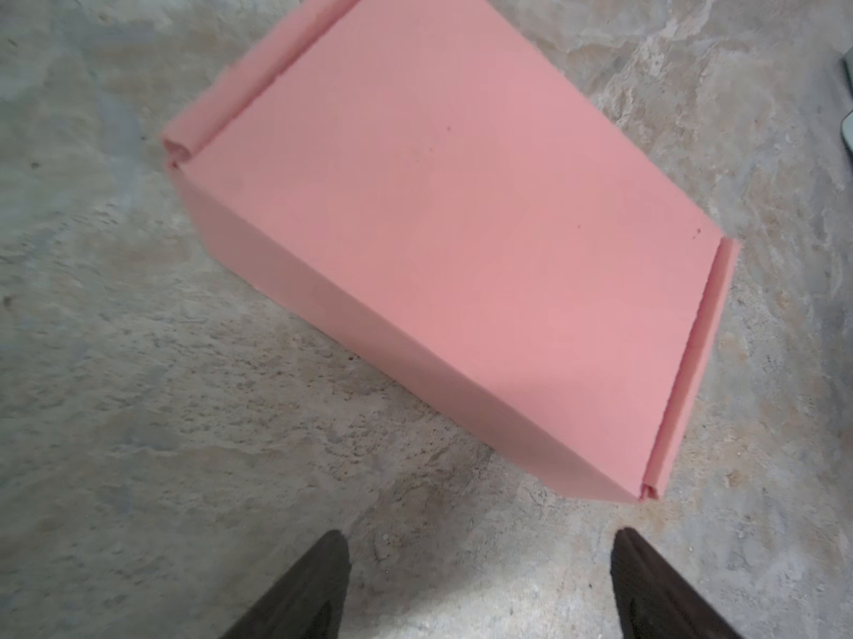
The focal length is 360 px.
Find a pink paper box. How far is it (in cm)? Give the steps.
Location: (398, 172)
Edges: (243, 58), (703, 370)
Span in the image = sqrt((703 - 243)^2 + (370 - 58)^2) = 556 px
True span: about 15.6 cm
Distance = focal length * true span / span in the image = 360 * 15.6 / 556 = 10.1 cm
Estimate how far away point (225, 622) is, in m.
0.102
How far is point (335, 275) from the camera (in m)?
0.087
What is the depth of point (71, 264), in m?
0.103
